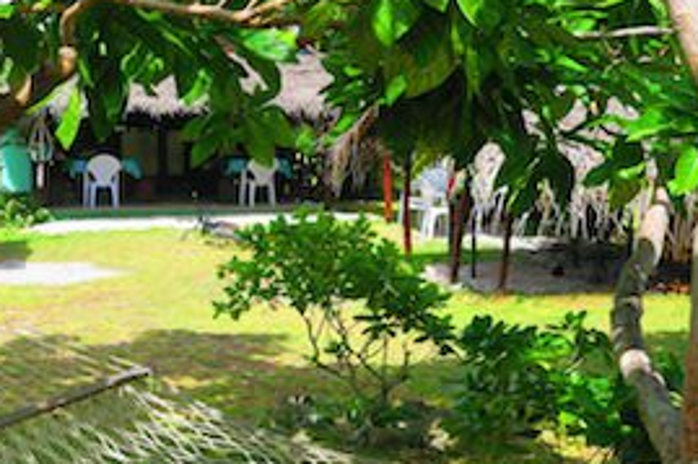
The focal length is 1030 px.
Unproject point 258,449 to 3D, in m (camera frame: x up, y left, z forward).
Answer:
(-0.65, 0.27, 3.06)

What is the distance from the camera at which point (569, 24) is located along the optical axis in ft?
6.66

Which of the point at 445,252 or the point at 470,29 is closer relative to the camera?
the point at 470,29

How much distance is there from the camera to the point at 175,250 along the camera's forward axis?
34.9ft

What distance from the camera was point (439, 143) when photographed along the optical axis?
4.35 feet

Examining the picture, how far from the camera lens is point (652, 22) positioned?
243 centimetres

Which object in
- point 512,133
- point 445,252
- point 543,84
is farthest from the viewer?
point 445,252

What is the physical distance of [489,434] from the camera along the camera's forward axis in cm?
388

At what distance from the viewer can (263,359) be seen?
19.9ft

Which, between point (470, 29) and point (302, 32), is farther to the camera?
point (302, 32)

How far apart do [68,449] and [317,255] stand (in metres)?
1.56

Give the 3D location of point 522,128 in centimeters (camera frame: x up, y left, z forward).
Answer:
(13, -21, 138)

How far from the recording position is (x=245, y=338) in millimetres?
6632

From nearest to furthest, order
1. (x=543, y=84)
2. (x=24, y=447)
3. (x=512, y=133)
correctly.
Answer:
(x=512, y=133)
(x=543, y=84)
(x=24, y=447)

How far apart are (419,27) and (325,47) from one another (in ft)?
3.31

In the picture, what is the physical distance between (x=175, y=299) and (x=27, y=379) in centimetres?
278

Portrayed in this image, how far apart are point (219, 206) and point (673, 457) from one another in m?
13.5

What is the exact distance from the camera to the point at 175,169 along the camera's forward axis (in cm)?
1665

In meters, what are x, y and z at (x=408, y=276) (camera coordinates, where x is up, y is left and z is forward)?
(-0.18, -0.22, 4.18)

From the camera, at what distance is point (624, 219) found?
8.95 metres

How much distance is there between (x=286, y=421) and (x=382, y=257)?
2.67 ft

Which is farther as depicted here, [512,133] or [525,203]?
[525,203]

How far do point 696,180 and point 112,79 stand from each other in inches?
36.9
